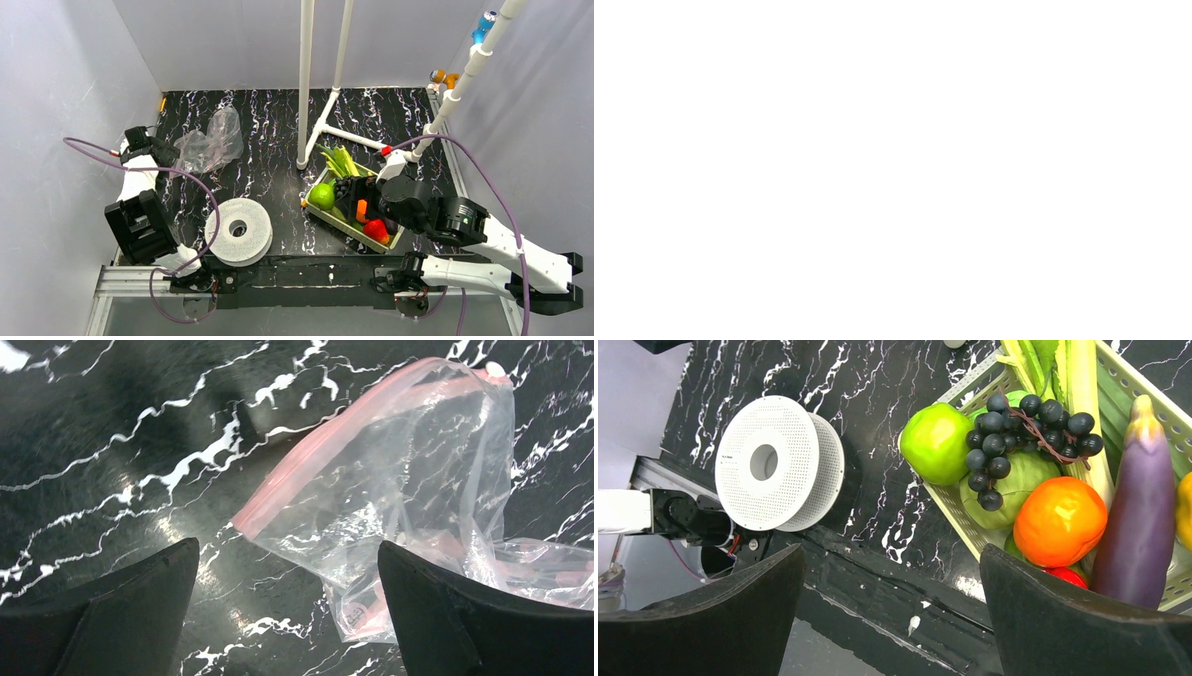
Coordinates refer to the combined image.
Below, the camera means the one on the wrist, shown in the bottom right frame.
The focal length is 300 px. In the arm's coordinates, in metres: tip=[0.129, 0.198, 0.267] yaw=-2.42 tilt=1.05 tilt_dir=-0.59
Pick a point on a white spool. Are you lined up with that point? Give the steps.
White spool: pixel (770, 462)
Spot straight below the gripper: (974, 547)
Offset right in the picture ≈ -0.293 m
Offset up in the picture ≈ 0.132 m
Picture right, in the arm's axes = (cos(yaw), sin(yaw)) = (cos(-2.42), sin(-2.42)) = (-0.751, -0.661)
Picture up, in the arm's axes = (-sin(yaw), cos(yaw)) = (0.661, -0.751)
Move = offset right · picture right + offset up · picture up = -0.293 · (-0.751, -0.661) + 0.132 · (0.661, -0.751) = (0.307, 0.095) m
New position = tip + move = (0.129, 0.198) + (0.307, 0.095) = (0.436, 0.293) m
Length of the move = √(0.307² + 0.095²) = 0.321 m
Lined up (within 0.02 m)? 0.321 ≥ 0.02, so no
